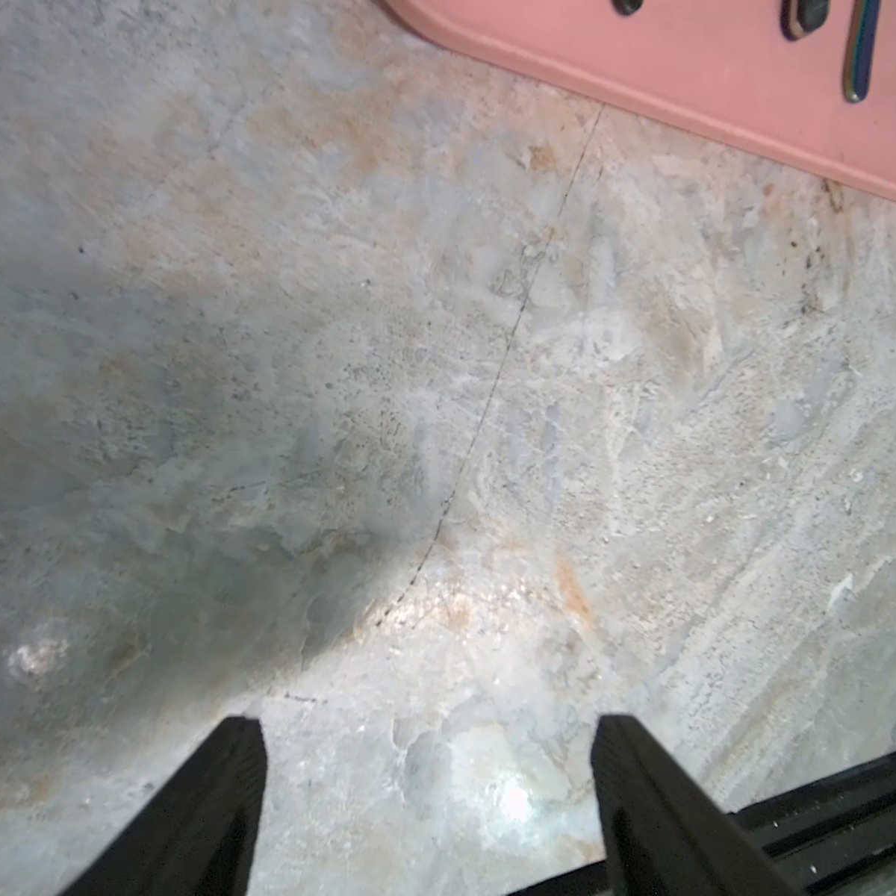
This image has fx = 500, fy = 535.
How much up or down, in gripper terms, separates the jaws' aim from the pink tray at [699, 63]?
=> Up by 11.8 cm.
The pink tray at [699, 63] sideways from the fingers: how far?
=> Right by 8.2 cm.
